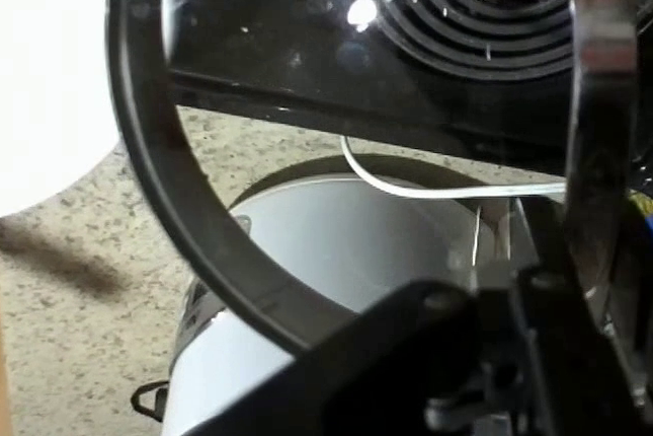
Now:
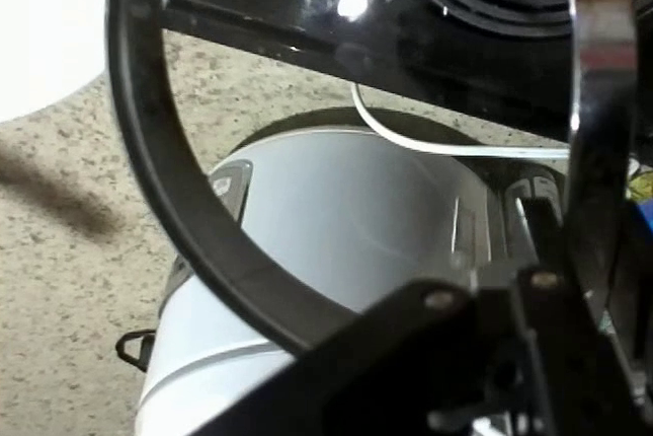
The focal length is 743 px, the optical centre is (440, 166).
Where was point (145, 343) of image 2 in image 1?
[159, 394]
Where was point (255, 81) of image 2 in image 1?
[248, 138]
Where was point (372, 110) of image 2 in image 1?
[362, 158]
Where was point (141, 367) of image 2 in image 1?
[157, 417]
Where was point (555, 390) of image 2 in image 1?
on the gripper
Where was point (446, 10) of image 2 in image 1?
[426, 61]
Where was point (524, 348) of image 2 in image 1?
on the gripper
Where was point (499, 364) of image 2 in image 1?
on the gripper
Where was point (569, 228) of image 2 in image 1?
on the gripper
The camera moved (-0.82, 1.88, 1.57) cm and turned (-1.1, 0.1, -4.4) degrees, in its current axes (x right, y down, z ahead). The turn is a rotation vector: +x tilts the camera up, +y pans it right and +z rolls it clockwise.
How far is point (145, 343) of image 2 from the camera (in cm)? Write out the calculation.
Same point in image 1: (159, 394)
Lens distortion: small
Without the rotation = (159, 394) rotated by (1.1, -0.1, 4.4) degrees = (143, 357)
Shift in y = 357 - 343 = 14 px
Pixels from centre = 357 - 166 = 191 px
Depth = (focal length · move down - pixels from centre · move ahead) / shift = (743 · 1.88 - 191 · 1.57) / 14 = (1396.84 - 299.87) / 14 = 1096.97 / 14 = 78.4 cm
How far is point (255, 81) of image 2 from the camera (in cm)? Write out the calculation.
Same point in image 1: (248, 138)
Lens distortion: small
Without the rotation = (248, 138) rotated by (1.1, -0.1, 4.4) degrees = (250, 109)
Shift in y = 109 - 81 = 28 px
Pixels from centre = 109 - 166 = -57 px
Depth = (focal length · move down - pixels from centre · move ahead) / shift = (743 · 1.88 - (-57) · 1.57) / 28 = (1396.84 - (-89.49)) / 28 = 1486.33 / 28 = 53.1 cm
